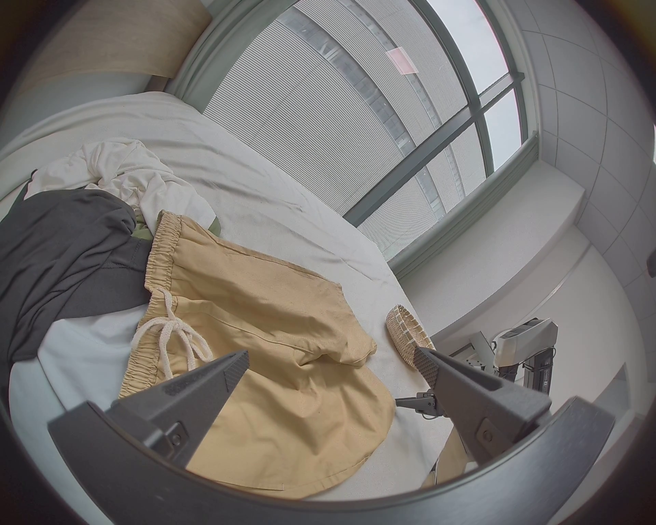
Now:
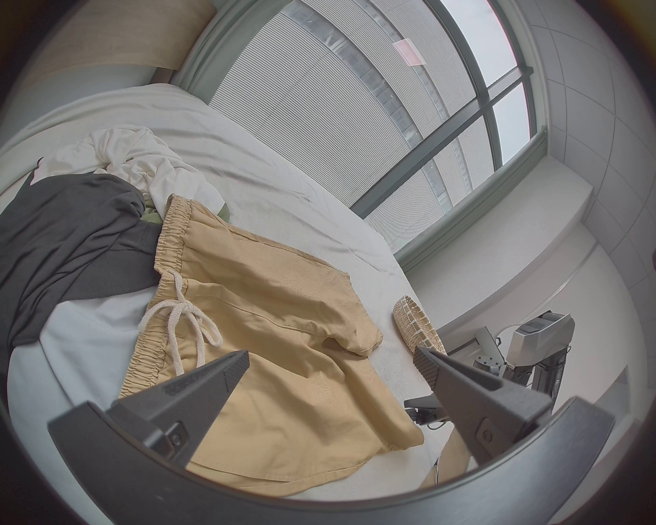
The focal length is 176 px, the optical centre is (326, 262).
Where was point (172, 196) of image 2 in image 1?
[162, 212]
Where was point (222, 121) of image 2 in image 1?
[216, 130]
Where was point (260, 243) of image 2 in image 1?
[251, 257]
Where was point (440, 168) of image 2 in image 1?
[433, 175]
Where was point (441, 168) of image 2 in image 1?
[434, 175]
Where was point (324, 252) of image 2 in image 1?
[316, 263]
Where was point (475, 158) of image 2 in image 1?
[466, 165]
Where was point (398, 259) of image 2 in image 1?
[391, 267]
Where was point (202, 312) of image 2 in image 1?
[192, 329]
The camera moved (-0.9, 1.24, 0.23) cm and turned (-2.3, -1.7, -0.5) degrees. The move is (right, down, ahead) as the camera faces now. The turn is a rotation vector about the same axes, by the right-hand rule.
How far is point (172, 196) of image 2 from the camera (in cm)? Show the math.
Match in image 1: (162, 212)
Lens distortion: too large to triangulate
Estimated depth ≈ 18.1 cm
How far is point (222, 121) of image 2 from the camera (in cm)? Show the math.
Match in image 1: (216, 130)
Lens distortion: too large to triangulate
Estimated depth ≈ 62.1 cm
